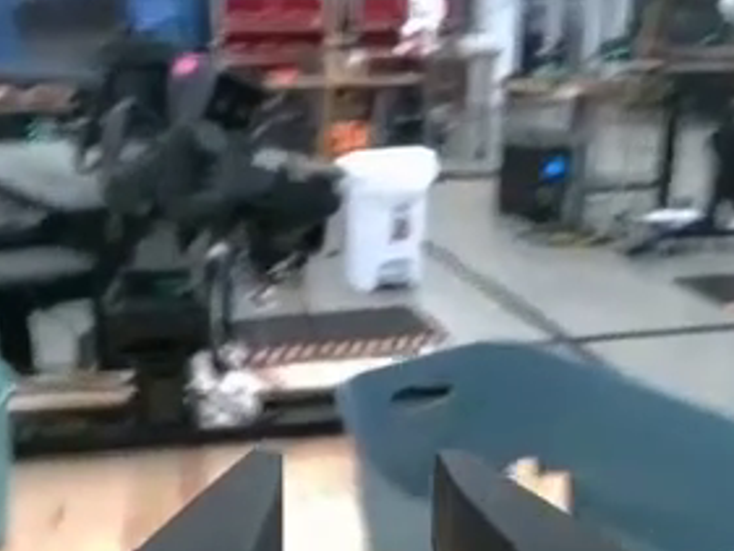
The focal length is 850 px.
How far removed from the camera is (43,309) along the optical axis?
1.041m

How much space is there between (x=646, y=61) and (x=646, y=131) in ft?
1.250

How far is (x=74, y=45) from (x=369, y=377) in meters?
0.919

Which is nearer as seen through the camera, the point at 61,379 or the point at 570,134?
the point at 61,379

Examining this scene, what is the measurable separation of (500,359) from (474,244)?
398.4 centimetres

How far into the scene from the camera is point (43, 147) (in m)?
1.562

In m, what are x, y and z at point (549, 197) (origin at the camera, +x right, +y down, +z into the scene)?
(1.008, -0.432, 4.954)

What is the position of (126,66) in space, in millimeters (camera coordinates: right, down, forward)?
(-174, -149, 602)

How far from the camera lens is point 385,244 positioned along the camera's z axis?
379.4 cm

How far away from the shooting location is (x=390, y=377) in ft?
2.066

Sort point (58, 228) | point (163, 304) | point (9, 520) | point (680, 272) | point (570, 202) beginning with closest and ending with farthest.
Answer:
point (9, 520) < point (163, 304) < point (58, 228) < point (680, 272) < point (570, 202)

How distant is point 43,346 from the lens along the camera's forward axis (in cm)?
105.6

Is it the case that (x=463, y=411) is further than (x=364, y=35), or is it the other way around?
(x=364, y=35)

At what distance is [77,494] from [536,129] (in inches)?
187.45

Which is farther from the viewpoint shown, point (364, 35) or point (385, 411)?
point (364, 35)

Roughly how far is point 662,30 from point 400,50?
1441 mm

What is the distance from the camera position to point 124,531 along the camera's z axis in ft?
1.938

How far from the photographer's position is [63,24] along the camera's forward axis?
1.298 m

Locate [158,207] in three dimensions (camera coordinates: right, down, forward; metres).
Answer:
(-0.137, -0.044, 0.543)

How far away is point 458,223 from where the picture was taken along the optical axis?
4936mm

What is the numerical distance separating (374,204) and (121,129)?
10.534 ft

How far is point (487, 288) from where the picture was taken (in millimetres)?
3922

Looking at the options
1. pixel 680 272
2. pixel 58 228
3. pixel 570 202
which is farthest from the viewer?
pixel 570 202
